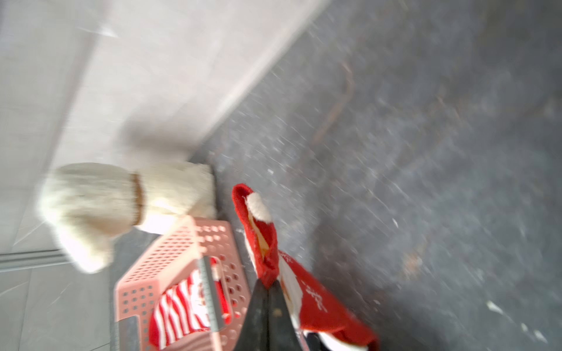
(1) please estimate depth for point (260,65)
Solution: 360 mm.
(2) Is point (327,16) nearer the camera than point (200,167) is?
Solution: Yes.
(3) Quick sanity check: point (94,309) more than 2000 mm out from the camera?
Solution: No.
(4) Estimate how far from the lens point (486,282) is.
Solution: 164 mm.
(5) Check whether point (377,189) lies at a greater depth than point (444,189).
Solution: Yes.
(6) How far apart are point (260,65) and point (94,309) in real space, point to point?
Solution: 898 mm.
(7) How far off is point (327,16) from point (377,189)?
Solution: 253 mm.
